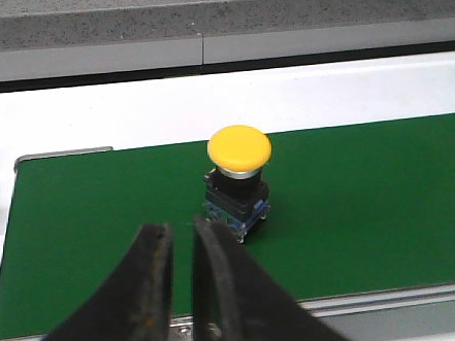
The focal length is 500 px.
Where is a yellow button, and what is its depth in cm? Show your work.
Position in the image: (239, 148)
Edges: (207, 148), (270, 148)
Span in the image = 270 − 207 = 63 px
True span ≈ 3.8 cm
Depth = focal length × true span / span in the image = 500 × 3.8 / 63 = 30.2 cm
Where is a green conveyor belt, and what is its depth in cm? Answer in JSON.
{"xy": [393, 203], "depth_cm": 36.1}
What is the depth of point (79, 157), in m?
0.41
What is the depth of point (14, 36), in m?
0.54
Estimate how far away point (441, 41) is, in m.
0.60
